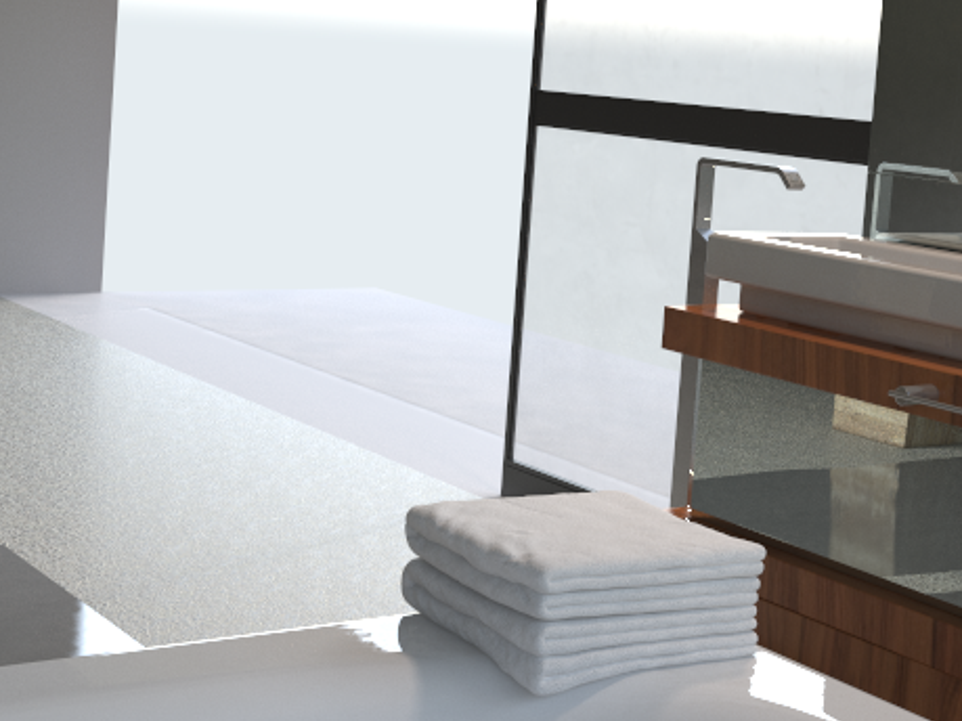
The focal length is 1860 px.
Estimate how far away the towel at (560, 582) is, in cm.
217.0
